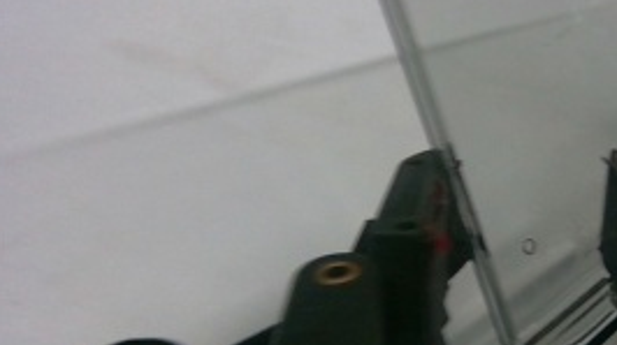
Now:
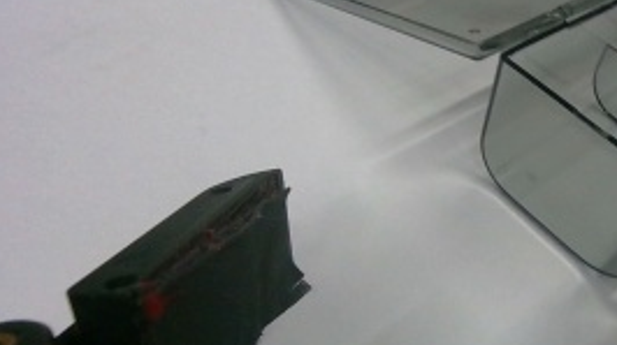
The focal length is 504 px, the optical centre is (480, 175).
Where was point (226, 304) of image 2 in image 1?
on the gripper
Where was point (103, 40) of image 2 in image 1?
[29, 253]
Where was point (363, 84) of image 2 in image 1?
hidden
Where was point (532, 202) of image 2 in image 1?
out of view
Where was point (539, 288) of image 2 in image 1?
out of view
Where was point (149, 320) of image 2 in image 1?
on the gripper
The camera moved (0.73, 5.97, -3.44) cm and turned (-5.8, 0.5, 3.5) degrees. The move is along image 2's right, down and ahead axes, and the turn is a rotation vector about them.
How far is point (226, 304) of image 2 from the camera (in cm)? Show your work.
Match in image 1: it moves with the camera, so can't triangulate
Estimated depth ≈ 7.0 cm
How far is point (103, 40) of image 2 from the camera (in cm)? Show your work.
Match in image 1: (29, 253)
Lens distortion: small
Corrected for the turn = (29, 253) rotated by (5.8, -0.5, -3.5) degrees = (31, 229)
Parallax in y = 229 - 40 = 189 px
Pixels from centre = 229 - 175 = 54 px
Depth = (focal length * move down - pixels from centre * move ahead) / parallax = (504 * 5.97 - 54 * (-3.44)) / 189 = (3008.88 - (-185.76)) / 189 = 3194.64 / 189 = 16.9 cm
